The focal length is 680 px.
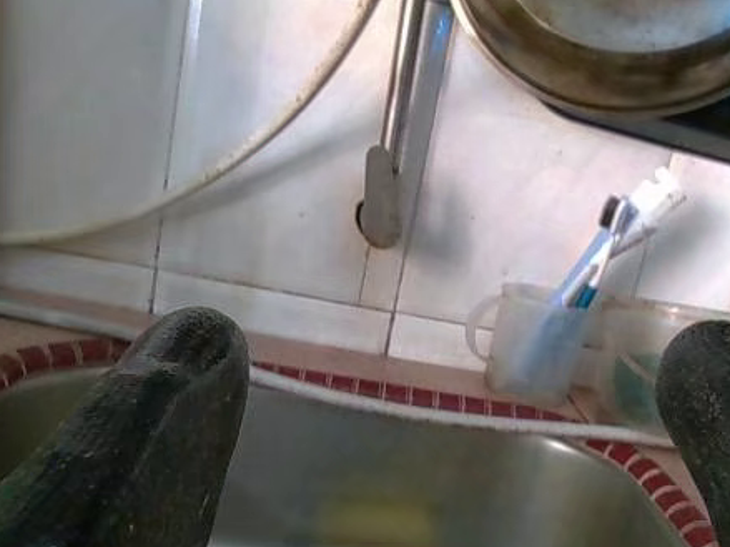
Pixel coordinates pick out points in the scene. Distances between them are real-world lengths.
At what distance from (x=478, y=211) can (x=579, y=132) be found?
99 mm

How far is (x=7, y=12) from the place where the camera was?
0.495m

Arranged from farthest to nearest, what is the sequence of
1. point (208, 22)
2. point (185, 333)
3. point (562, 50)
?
point (208, 22) > point (562, 50) > point (185, 333)

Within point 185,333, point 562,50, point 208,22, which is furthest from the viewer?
point 208,22

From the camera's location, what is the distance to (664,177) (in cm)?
44.0

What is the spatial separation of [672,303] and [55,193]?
1.610 ft

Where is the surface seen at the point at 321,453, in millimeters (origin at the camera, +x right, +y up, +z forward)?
(-30, -126, 469)

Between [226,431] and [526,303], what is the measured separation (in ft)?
1.344

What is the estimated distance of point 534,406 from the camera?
1.597 ft

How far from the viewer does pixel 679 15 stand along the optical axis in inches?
16.49

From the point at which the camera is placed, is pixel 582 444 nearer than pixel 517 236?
Yes

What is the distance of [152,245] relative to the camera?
529 millimetres

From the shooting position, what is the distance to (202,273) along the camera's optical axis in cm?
53.3

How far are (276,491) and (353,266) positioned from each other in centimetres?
17.8

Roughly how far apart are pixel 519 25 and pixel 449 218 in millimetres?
150

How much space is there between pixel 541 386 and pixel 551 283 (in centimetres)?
9.3

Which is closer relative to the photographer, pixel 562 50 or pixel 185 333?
pixel 185 333

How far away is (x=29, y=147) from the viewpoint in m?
0.512

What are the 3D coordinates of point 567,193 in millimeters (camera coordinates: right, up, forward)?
(160, 63, 523)

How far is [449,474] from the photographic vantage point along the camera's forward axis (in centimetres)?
47.0

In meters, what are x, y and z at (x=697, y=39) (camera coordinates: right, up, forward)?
(0.212, 0.150, 0.418)

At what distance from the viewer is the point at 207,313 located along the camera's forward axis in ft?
0.328
